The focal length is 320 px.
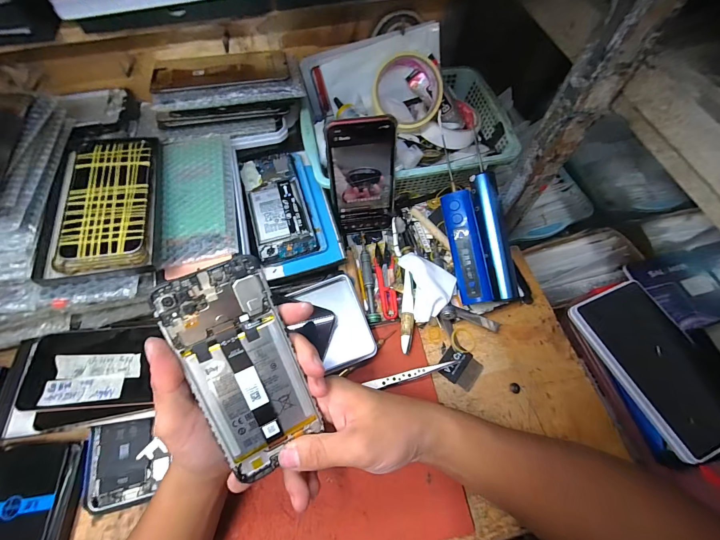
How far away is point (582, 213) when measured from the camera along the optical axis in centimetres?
56.1

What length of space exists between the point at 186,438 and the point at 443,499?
0.24 metres

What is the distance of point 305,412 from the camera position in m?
0.25

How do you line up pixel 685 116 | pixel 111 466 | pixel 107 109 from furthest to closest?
1. pixel 107 109
2. pixel 111 466
3. pixel 685 116

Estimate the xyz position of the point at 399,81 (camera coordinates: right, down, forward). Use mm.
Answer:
(56, -263, 442)

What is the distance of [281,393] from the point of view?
0.24 meters

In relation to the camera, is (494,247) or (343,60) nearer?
(494,247)

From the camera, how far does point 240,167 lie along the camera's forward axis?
416 mm

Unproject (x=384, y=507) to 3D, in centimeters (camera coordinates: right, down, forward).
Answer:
(2.3, 22.2, 29.6)

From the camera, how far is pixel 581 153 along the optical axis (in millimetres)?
598

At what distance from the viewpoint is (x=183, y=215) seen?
34.9cm

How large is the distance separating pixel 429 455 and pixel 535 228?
43.4 centimetres

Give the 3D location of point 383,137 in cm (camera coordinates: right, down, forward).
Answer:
(2.4, -14.1, 33.6)

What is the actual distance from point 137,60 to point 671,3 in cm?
50.2

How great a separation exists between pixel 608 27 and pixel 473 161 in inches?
7.09

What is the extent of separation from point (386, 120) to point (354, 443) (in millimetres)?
295

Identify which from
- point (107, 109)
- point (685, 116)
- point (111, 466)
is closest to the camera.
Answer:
point (685, 116)

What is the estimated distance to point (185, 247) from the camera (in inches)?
13.28

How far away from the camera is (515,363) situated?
358mm

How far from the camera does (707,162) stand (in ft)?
0.67

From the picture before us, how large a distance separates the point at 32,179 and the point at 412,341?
41.2 cm

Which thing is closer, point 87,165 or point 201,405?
point 201,405

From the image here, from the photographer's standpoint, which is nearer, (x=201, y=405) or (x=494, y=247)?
(x=201, y=405)
